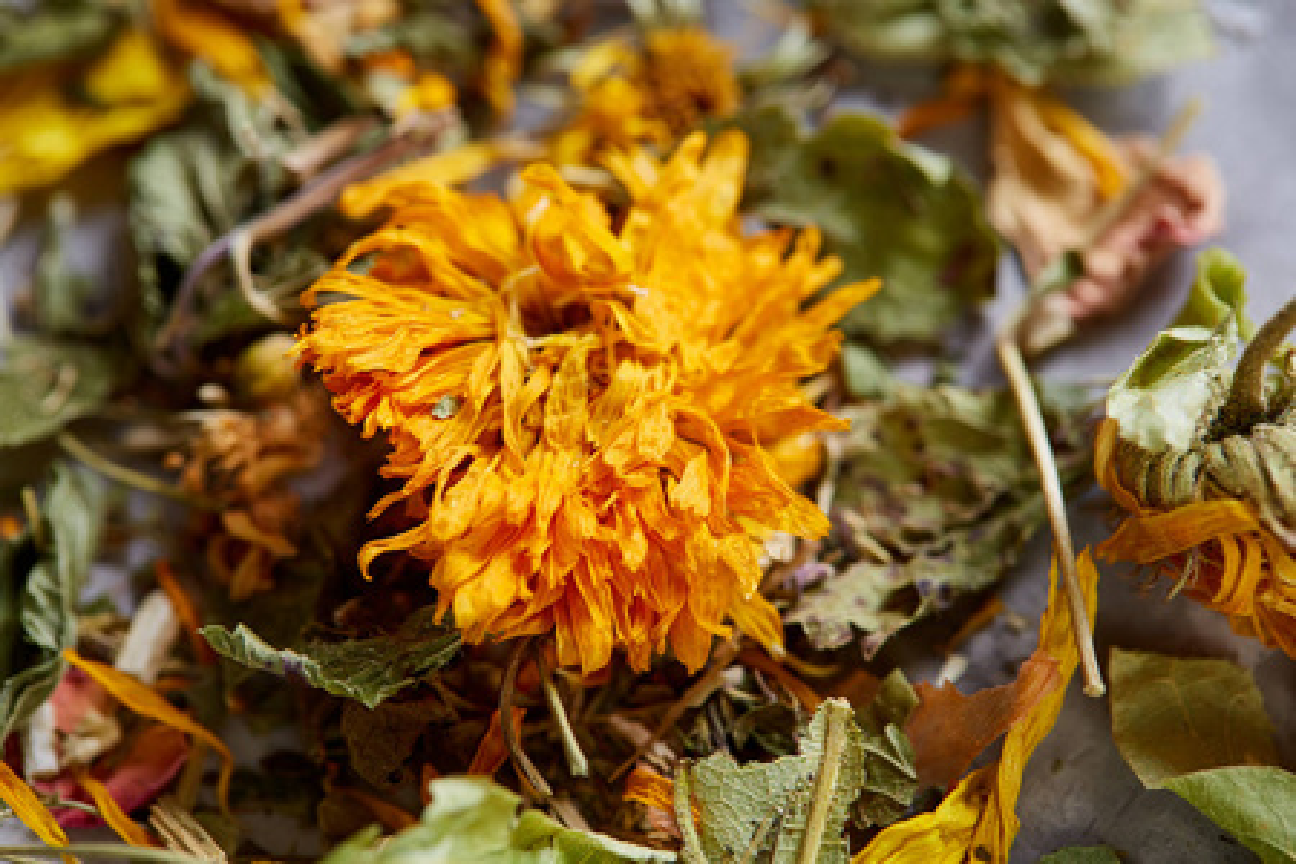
How far into the scene is the dried twig at (514,730), counting from the camera?
About 9.9 centimeters.
What's the length of the vector from the yellow petal at (156,712) to the orange dried blossom at (586,398)?
About 3.2 centimeters.
Please tell me the depth of the withered leaf fragment at (931,505) as seen from the camera.
About 11.1 centimeters.
How far would I have to move to get from the thin stem at (1052,499) to the dried twig at (514,730) in a straight line?
About 3.4 centimeters.
